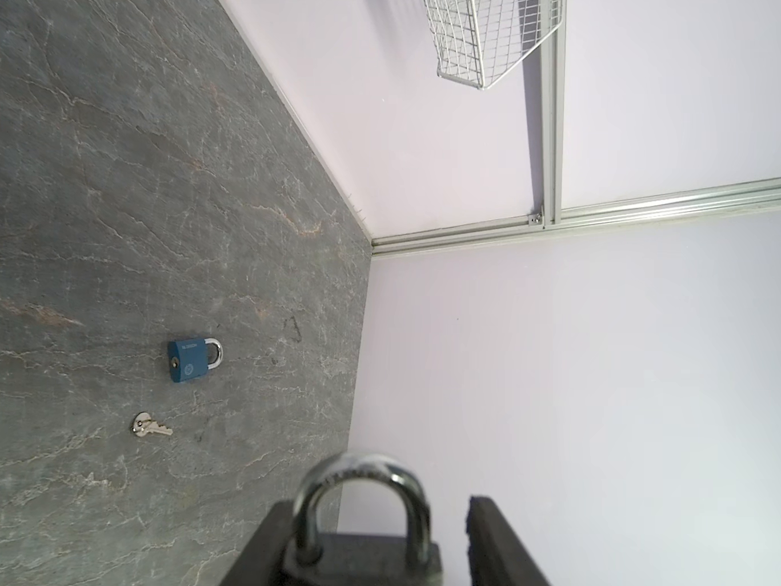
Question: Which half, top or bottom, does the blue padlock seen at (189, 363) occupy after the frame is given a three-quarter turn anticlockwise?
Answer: top

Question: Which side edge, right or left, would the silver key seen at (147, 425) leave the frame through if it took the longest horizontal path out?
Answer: right

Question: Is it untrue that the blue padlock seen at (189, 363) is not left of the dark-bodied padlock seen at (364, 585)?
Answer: yes

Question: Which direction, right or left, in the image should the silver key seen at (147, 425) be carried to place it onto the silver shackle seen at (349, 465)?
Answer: right

